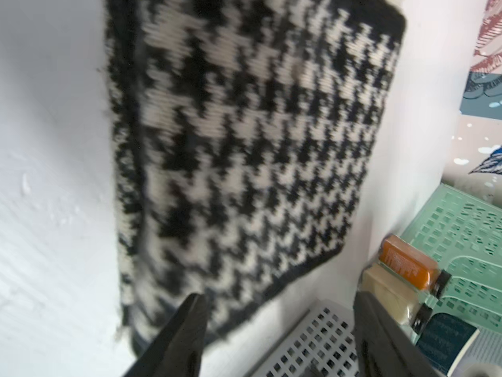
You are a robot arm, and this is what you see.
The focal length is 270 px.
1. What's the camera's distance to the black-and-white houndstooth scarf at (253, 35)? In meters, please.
Around 0.103 m.
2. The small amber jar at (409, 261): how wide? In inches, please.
Around 2.0 in.
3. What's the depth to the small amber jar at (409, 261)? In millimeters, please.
Around 437 mm.
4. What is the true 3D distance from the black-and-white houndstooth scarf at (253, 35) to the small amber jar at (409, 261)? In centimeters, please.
Around 45.1 cm.
